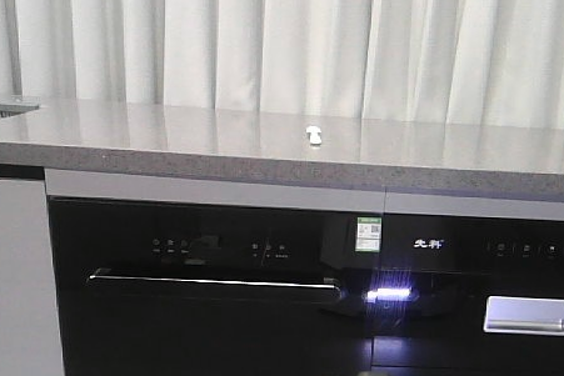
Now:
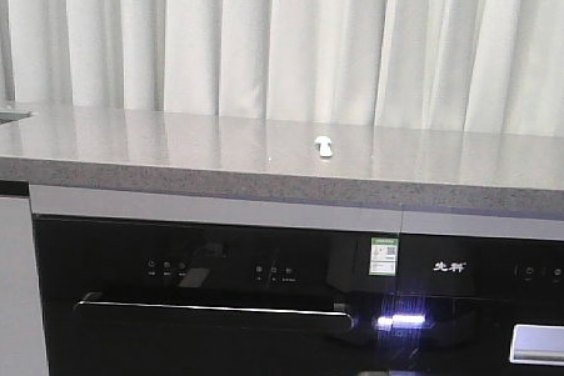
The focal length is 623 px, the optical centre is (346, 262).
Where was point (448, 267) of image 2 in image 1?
[427, 244]
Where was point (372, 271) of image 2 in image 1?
[358, 248]
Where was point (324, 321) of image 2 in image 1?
[314, 293]
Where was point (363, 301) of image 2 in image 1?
[351, 276]
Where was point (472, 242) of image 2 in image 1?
[449, 221]
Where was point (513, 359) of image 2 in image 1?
[487, 328]
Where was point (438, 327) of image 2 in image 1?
[420, 300]
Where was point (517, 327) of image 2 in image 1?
[490, 299]
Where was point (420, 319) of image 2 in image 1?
[405, 292]
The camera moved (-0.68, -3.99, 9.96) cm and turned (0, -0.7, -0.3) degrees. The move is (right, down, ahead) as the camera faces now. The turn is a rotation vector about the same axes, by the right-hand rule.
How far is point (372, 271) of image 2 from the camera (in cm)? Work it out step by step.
Match in image 1: (358, 248)
Lens distortion: small
Without the rotation = (358, 248) rotated by (0, 0.7, 0.3) degrees = (366, 248)
Shift in y = 248 - 271 = -23 px
Pixels from centre = 248 - 262 = -14 px
Depth = (focal length · move down - pixels from centre · move ahead) / shift = (623 · (-3.99) - (-14) · 9.96) / (-23) = (-2485.77 - (-139.44)) / (-23) = -2346.33 / (-23) = 102.0 cm
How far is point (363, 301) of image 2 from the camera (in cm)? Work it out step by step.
Match in image 1: (351, 276)
Lens distortion: small
Without the rotation = (351, 276) rotated by (0, 0.7, 0.3) degrees = (359, 276)
Shift in y = 276 - 301 = -25 px
Pixels from centre = 276 - 262 = 14 px
Depth = (focal length · move down - pixels from centre · move ahead) / shift = (623 · (-3.99) - 14 · 9.96) / (-25) = (-2485.77 - 139.44) / (-25) = -2625.21 / (-25) = 105.0 cm
